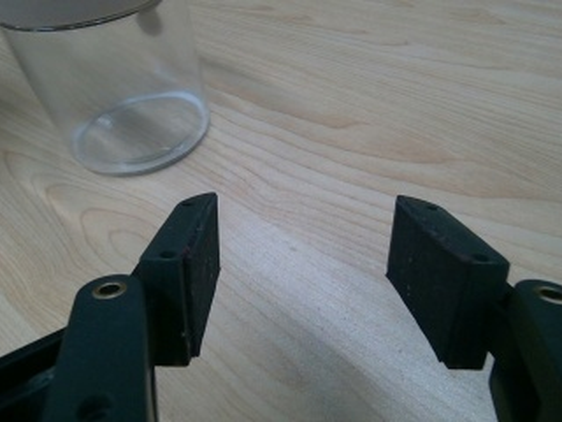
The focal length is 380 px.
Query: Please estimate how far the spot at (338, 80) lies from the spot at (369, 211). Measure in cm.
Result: approximately 11 centimeters
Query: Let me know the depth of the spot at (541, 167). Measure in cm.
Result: approximately 18 centimeters
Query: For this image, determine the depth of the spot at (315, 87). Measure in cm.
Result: approximately 23 centimeters
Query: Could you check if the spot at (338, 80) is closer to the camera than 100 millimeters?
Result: no
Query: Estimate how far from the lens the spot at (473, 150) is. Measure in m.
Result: approximately 0.19 meters
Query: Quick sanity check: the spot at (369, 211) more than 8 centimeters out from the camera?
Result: yes
